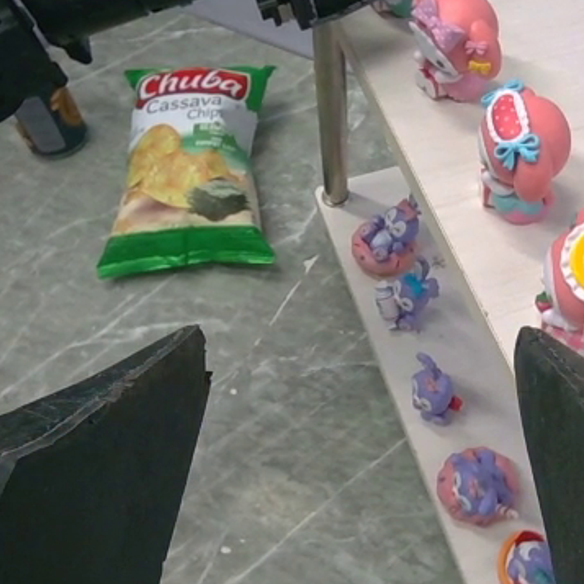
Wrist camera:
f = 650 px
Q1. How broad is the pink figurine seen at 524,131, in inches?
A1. To grasp the pink figurine seen at 524,131, the gripper must open about 1.5 inches.

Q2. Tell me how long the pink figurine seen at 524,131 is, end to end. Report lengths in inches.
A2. From one end to the other, the pink figurine seen at 524,131 is roughly 2.4 inches.

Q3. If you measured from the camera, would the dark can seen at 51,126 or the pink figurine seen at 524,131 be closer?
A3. For the dark can seen at 51,126 versus the pink figurine seen at 524,131, closer to the camera is the pink figurine.

